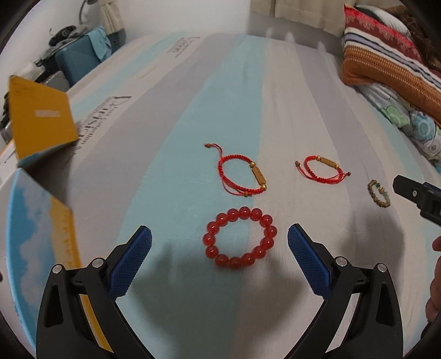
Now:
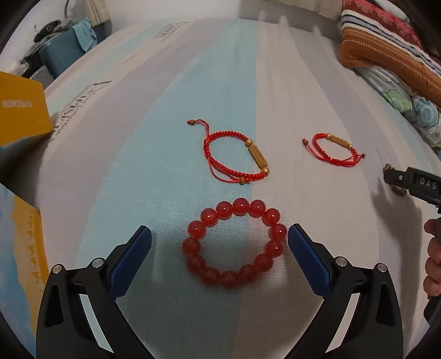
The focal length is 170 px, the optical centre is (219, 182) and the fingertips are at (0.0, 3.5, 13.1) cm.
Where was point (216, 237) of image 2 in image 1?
[226, 234]
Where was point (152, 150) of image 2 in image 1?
[177, 167]
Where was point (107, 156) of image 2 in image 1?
[138, 169]
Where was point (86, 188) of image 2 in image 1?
[120, 194]
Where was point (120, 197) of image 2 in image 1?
[152, 203]
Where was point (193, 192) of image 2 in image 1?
[210, 201]
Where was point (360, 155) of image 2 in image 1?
[345, 173]
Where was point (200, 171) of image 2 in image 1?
[215, 185]
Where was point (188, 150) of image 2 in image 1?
[206, 168]
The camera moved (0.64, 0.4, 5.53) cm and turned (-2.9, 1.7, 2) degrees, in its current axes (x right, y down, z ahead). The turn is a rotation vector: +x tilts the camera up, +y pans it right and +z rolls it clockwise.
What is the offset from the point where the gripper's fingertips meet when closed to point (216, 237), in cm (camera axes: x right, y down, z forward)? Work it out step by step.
Same point in image 1: (226, 234)
Lens distortion: too large to triangulate
Depth: about 12.6 cm
Right of the camera = (x - centre x) * depth / focal length = (216 - 219) * 12.6 / 170 = -0.2 cm
Down from the camera = (y - centre y) * depth / focal length = (237 - 182) * 12.6 / 170 = 4.1 cm
Offset = (right, down, depth) - fingertips = (-0.2, 4.1, 12.6) - (0.0, 3.5, 13.1) = (-0.2, 0.6, -0.5) cm
Between the fingers? yes
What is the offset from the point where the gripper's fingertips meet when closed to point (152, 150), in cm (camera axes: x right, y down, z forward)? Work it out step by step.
Same point in image 1: (177, 167)
Lens distortion: too large to triangulate
Depth: about 17.0 cm
Right of the camera: about -7.2 cm
Down from the camera: about -3.4 cm
Offset = (right, down, depth) - fingertips = (-7.2, -3.4, 17.0) - (0.0, 3.5, 13.1) = (-7.2, -6.9, 3.9) cm
Between the fingers? no
